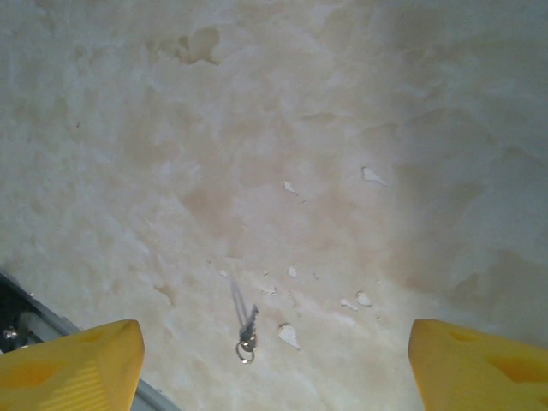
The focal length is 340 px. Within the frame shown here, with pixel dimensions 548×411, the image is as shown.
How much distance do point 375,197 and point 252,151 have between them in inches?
3.46

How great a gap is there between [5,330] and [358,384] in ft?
1.253

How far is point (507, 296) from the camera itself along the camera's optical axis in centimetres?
16.3

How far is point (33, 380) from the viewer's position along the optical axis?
7.1cm

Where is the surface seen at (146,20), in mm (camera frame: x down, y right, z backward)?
(-154, -104, -273)

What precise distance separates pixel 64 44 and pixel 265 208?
277 millimetres

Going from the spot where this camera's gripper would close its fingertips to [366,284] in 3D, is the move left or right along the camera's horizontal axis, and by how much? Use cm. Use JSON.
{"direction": "right", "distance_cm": 5.3}

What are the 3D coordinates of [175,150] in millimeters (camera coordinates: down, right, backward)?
(-46, -76, -262)

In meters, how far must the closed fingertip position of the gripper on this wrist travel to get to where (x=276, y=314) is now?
0.135

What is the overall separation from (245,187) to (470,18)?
158mm

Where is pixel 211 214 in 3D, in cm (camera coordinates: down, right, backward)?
(0.4, -4.6, -24.7)

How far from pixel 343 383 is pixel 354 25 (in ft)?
0.698

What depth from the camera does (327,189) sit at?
20.5cm

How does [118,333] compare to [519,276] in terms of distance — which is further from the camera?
[519,276]

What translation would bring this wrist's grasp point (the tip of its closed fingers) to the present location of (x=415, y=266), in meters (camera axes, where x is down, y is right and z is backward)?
(-0.004, 0.076, -0.089)

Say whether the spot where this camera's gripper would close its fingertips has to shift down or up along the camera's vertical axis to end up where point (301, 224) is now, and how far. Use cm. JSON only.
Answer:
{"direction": "up", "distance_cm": 2.5}

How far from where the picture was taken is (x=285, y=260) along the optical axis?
0.720 feet

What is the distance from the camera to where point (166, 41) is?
0.864ft

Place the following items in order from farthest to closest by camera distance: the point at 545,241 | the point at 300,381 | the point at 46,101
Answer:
the point at 46,101, the point at 300,381, the point at 545,241

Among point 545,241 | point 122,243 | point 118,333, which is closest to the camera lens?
point 118,333

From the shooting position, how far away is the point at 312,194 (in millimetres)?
210

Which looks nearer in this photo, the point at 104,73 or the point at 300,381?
the point at 300,381

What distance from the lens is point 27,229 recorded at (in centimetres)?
36.7

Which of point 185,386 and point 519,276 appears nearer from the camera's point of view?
point 519,276

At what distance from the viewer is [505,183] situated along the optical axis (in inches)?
6.38

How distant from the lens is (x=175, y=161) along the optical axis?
26.2 cm

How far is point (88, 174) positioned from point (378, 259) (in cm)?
27.1
